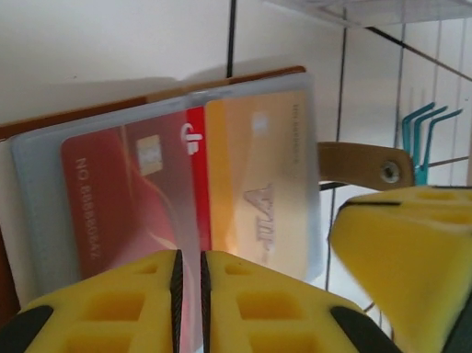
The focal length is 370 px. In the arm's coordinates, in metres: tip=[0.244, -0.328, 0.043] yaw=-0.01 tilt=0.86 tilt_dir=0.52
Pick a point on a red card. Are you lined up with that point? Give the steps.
Red card: at (129, 187)
Where the gripper would land if it went straight down: (150, 248)
Gap right in the image: about -0.007 m
Gap up in the image: about 0.019 m
Image right, in the arm's axes = (cos(yaw), sin(yaw)) = (cos(-0.01), sin(-0.01)) = (1.000, -0.010)
Image up, in the arm's axes = (-sin(yaw), cos(yaw)) = (0.010, 1.000)
Move = gap right * image right + gap up * image up = -0.007 * (1.000, -0.010) + 0.019 * (0.010, 1.000) = (-0.007, 0.019) m
Goal = tip + move = (0.244, -0.328) + (-0.007, 0.019) = (0.237, -0.309) m
Length of the move = sqrt((-0.007)^2 + 0.019^2) = 0.02025 m
Lined up (within 0.02 m)? 0.02025 >= 0.02, so no
